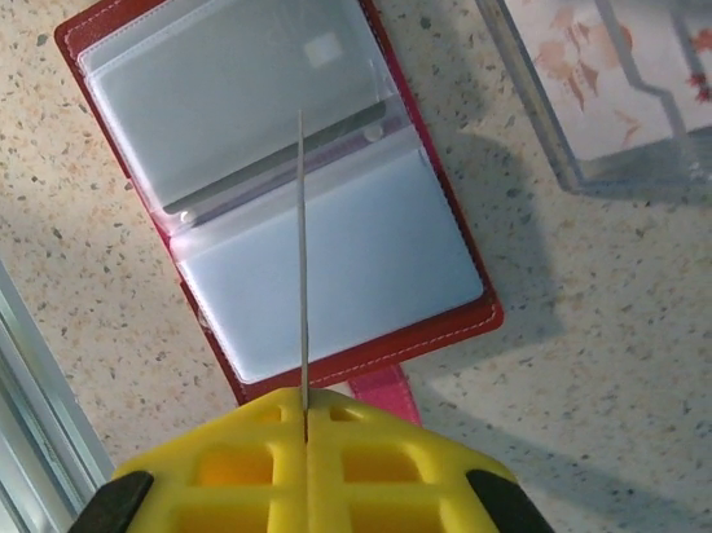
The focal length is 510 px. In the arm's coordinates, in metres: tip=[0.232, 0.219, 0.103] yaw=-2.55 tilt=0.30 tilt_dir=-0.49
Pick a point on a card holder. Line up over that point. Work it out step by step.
Card holder: at (376, 249)
Going straight down, the gripper lands at: (341, 281)
Error right in the image ~ 0.011 m
Error up in the image ~ 0.012 m
Image right, in the arm's axes = (cos(yaw), sin(yaw)) = (cos(-2.55), sin(-2.55)) = (-0.830, -0.558)
Image up, in the arm's axes = (-sin(yaw), cos(yaw)) = (0.558, -0.830)
Move = error right * image right + error up * image up = 0.011 * (-0.830, -0.558) + 0.012 * (0.558, -0.830) = (-0.002, -0.016) m
New position = tip + move = (0.232, 0.219) + (-0.002, -0.016) = (0.230, 0.203) m
Length of the move = sqrt((-0.002)**2 + (-0.016)**2) = 0.016 m
Already lined up (within 0.02 m)? 0.016 < 0.02, so yes
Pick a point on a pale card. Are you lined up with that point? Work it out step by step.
Pale card: at (609, 29)
Going straight down, the gripper lands at: (341, 281)
Error right in the image ~ 0.071 m
Error up in the image ~ 0.077 m
Image right, in the arm's axes = (cos(yaw), sin(yaw)) = (cos(-2.55), sin(-2.55)) = (-0.830, -0.558)
Image up, in the arm's axes = (-sin(yaw), cos(yaw)) = (0.558, -0.830)
Move = error right * image right + error up * image up = 0.071 * (-0.830, -0.558) + 0.077 * (0.558, -0.830) = (-0.016, -0.104) m
New position = tip + move = (0.232, 0.219) + (-0.016, -0.104) = (0.216, 0.115) m
Length of the move = sqrt((-0.016)**2 + (-0.104)**2) = 0.105 m
Lined up (within 0.02 m)? 0.105 >= 0.02, so no
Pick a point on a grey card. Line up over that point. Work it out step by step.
Grey card: at (234, 82)
Going straight down, the gripper lands at: (341, 281)
Error right in the image ~ -0.036 m
Error up in the image ~ 0.067 m
Image right, in the arm's axes = (cos(yaw), sin(yaw)) = (cos(-2.55), sin(-2.55)) = (-0.830, -0.558)
Image up, in the arm's axes = (-sin(yaw), cos(yaw)) = (0.558, -0.830)
Move = error right * image right + error up * image up = -0.036 * (-0.830, -0.558) + 0.067 * (0.558, -0.830) = (0.067, -0.036) m
New position = tip + move = (0.232, 0.219) + (0.067, -0.036) = (0.299, 0.183) m
Length of the move = sqrt(0.067**2 + (-0.036)**2) = 0.076 m
Already lined up (within 0.02 m)? 0.076 >= 0.02, so no
